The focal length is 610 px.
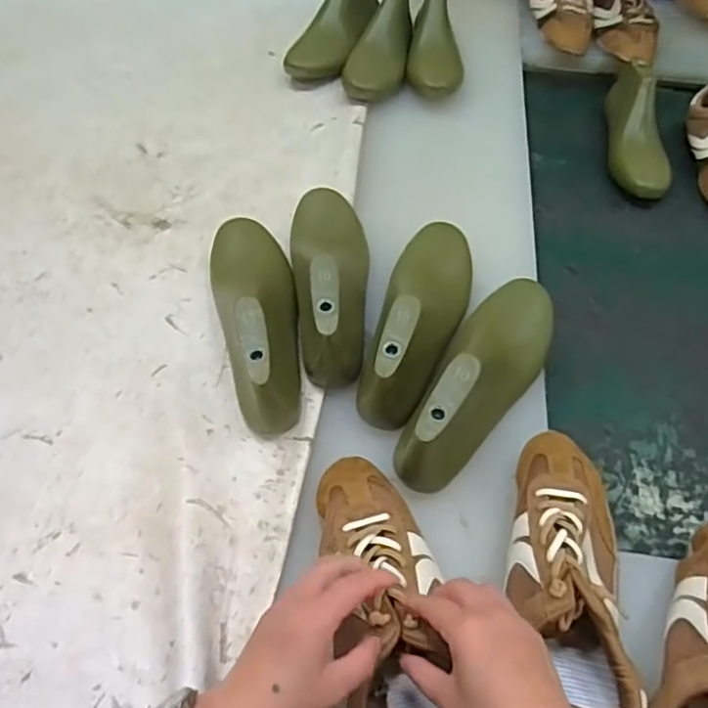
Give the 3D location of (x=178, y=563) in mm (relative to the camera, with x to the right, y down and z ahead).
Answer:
(-143, 171, 493)

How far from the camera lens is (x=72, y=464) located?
0.56m

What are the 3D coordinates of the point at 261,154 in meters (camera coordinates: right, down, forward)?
(-0.128, -0.275, 0.835)

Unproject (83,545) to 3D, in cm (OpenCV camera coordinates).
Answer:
(-23.3, 16.5, 52.1)

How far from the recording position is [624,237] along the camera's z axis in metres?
0.83

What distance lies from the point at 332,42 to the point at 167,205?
400 mm

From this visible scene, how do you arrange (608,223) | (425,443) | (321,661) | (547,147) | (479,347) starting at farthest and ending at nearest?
1. (547,147)
2. (608,223)
3. (479,347)
4. (425,443)
5. (321,661)

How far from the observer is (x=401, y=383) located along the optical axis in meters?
0.57

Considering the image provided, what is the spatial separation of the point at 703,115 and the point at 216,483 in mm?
901

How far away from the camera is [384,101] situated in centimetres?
90.4

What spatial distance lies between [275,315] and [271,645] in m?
0.31

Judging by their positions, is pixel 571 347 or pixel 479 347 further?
pixel 571 347

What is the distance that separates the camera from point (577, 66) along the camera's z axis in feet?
3.38

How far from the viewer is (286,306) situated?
619mm

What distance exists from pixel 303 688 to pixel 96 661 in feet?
0.67

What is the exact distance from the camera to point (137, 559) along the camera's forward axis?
1.667 ft

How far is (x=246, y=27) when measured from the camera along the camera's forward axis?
102.2cm

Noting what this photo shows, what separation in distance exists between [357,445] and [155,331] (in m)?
0.26

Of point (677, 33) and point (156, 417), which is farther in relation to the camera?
point (677, 33)

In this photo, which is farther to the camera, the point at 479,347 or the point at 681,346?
the point at 681,346

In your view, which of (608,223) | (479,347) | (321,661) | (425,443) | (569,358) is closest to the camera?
(321,661)

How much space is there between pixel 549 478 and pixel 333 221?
373 millimetres

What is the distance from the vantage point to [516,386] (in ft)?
1.96
